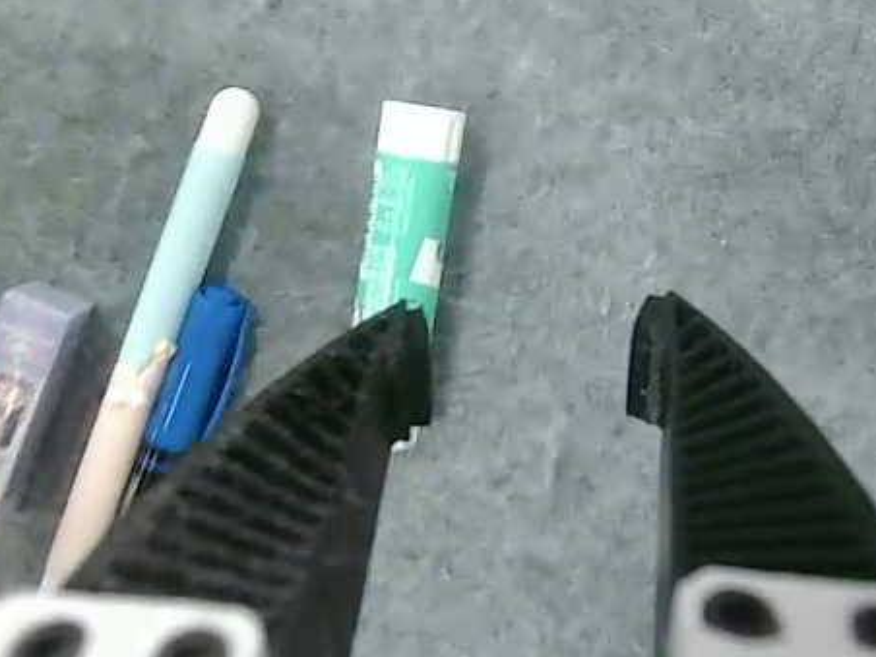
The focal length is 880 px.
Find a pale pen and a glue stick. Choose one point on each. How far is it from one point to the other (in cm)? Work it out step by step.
Pale pen: at (175, 285), depth ≈ 20.5 cm
Glue stick: at (407, 225), depth ≈ 19.9 cm
Offset in the image plane ≈ 5.6 cm
Depth offset = 20.5 − 19.9 = 0.6 cm
Total distance = √(offset in the image plane² + depth offset²) = √(5.6² + 0.6²) = 5.6 cm
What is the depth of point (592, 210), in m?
0.217
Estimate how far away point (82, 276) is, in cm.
21.5
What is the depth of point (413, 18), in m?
0.211
